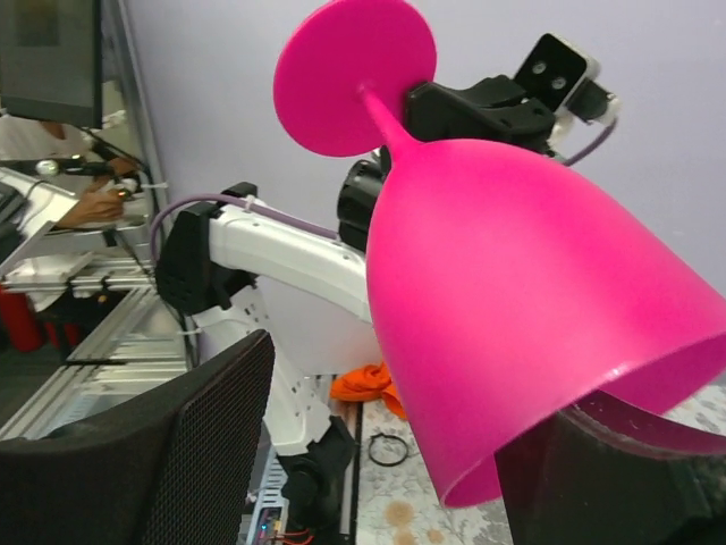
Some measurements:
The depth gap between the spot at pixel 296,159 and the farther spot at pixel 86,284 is 21 inches.
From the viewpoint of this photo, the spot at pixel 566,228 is 4 inches away.
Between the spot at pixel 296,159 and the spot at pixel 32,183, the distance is 14 inches.
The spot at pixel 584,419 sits 3 inches from the camera.
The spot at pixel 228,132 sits 29 inches from the camera.
